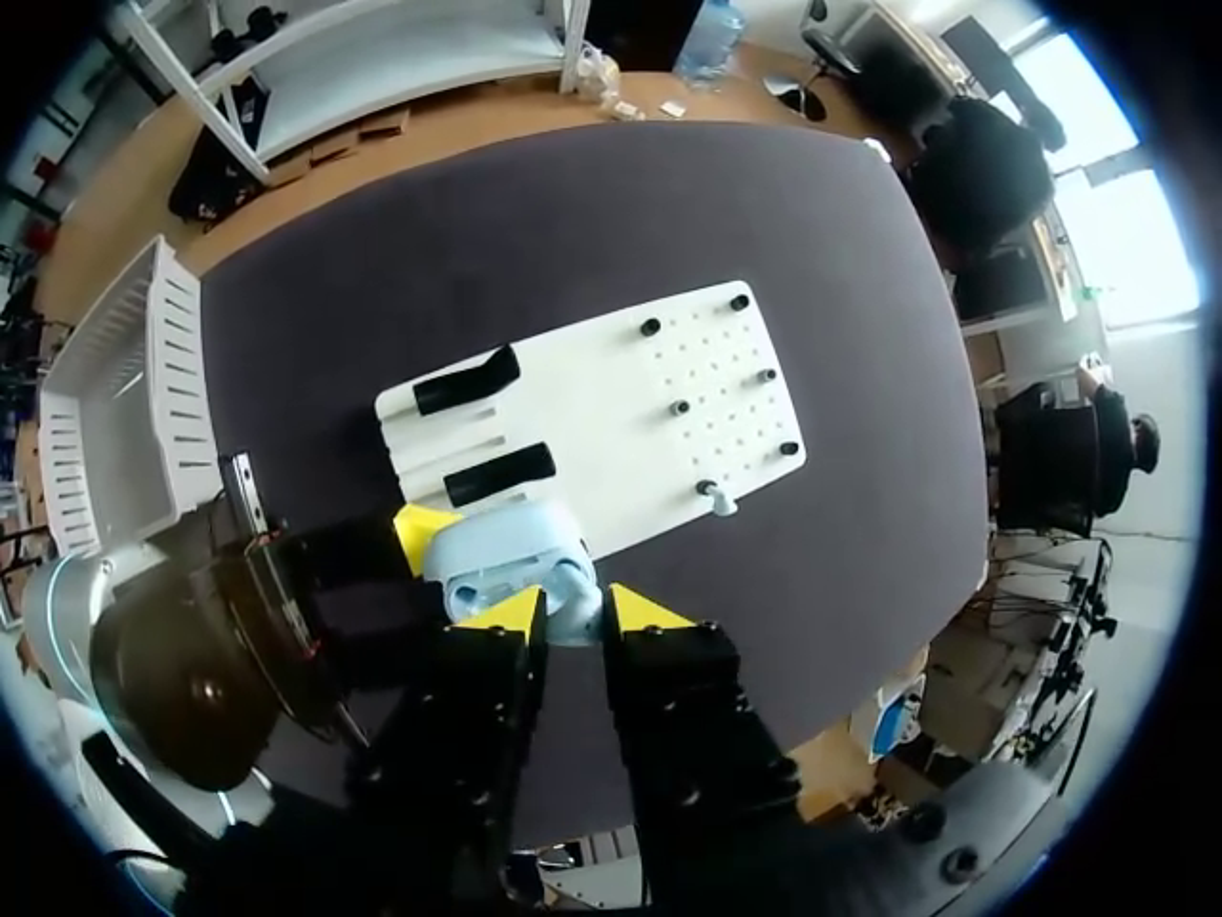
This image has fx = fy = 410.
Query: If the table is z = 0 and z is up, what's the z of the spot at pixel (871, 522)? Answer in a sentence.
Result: Measured up from the table, the spot at pixel (871, 522) is at 0.0 cm.
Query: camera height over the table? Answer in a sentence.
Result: The camera is 27.7 cm above the table.
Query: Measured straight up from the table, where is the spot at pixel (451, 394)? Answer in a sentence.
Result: Relative to the table, the height of the spot at pixel (451, 394) is 3.0 cm.
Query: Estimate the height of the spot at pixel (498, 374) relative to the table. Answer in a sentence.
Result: The spot at pixel (498, 374) is 3.7 cm above the table.
